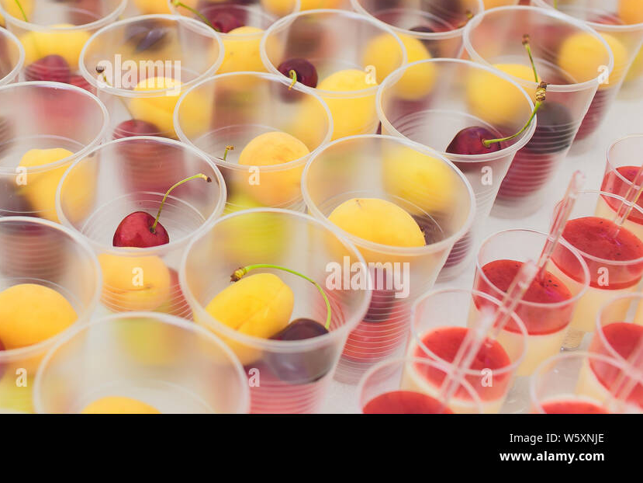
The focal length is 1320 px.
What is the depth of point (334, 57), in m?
0.676
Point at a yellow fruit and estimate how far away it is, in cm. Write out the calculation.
Location: (378, 223)
Edge pixels: (333, 210), (424, 238)
Apparent size = √((424 - 333)² + (238 - 210)²) = 95 px
Actual size ≈ 3.9 cm
Depth = focal length × actual size / apparent size = 1320 × 3.9 / 95 = 54.2 cm
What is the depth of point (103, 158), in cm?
57.8
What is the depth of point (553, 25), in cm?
66.3
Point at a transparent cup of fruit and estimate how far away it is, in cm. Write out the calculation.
Location: (394, 230)
Edge pixels: (388, 137), (388, 355)
Apparent size = 355 - 137 = 218 px
Actual size ≈ 9.2 cm
Depth = focal length × actual size / apparent size = 1320 × 9.2 / 218 = 55.7 cm
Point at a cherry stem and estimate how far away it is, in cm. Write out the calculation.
Location: (290, 271)
Edge pixels: (240, 267), (330, 304)
Apparent size = √((330 - 240)² + (304 - 267)²) = 97 px
Actual size ≈ 3.9 cm
Depth = focal length × actual size / apparent size = 1320 × 3.9 / 97 = 53.1 cm
